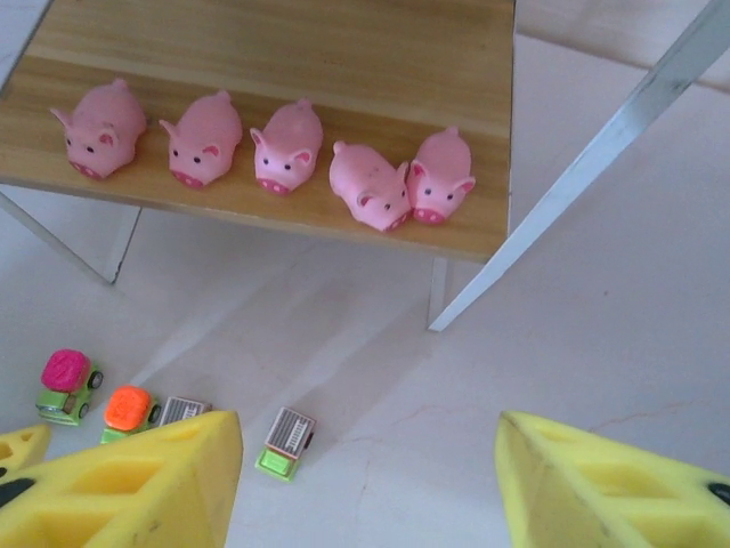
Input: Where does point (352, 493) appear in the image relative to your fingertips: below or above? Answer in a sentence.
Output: In the image, point (352, 493) is below the fingertips.
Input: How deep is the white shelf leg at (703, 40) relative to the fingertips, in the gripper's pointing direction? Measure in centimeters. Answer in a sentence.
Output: In the gripper's forward direction, the gap from the tips to the white shelf leg at (703, 40) measures 5.1 centimeters.
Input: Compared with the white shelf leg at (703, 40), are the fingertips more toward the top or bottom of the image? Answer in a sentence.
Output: The fingertips are nearer the bottom of the image than the white shelf leg at (703, 40).
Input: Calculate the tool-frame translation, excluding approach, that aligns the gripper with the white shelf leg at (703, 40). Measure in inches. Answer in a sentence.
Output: The alignment correction needed for the white shelf leg at (703, 40) in the end effector's frame is 3.1 inches to the right and 2.9 inches up.
